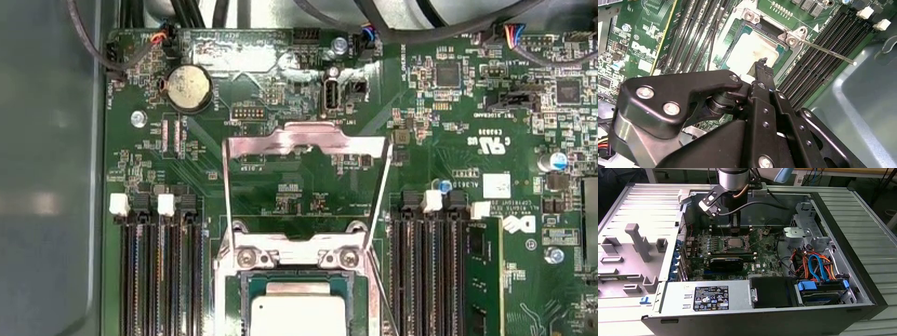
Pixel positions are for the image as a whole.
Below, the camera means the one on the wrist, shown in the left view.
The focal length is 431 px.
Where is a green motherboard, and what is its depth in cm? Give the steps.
Pixel: (461, 143)
Edges: (104, 232), (585, 232)
Span in pixels = 585 - 104 = 481 px
Actual span ≈ 22.5 cm
Distance = focal length × actual span / span in pixels = 431 × 22.5 / 481 = 20.2 cm
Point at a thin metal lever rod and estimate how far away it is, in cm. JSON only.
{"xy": [388, 313], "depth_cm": 19.1}
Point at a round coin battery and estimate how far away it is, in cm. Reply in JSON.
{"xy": [187, 87], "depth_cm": 19.7}
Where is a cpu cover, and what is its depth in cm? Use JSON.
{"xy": [305, 140], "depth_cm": 15.1}
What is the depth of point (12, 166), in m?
0.13
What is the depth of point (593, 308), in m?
0.20
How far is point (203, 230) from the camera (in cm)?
19.9
